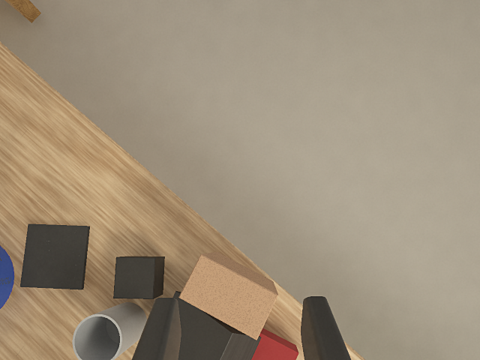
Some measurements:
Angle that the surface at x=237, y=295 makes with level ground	0 degrees
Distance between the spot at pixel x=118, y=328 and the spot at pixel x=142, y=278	2 inches
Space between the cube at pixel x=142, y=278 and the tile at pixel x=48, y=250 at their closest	2 inches
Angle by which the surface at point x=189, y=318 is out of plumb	55 degrees
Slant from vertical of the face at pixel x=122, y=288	90 degrees
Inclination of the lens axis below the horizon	80 degrees
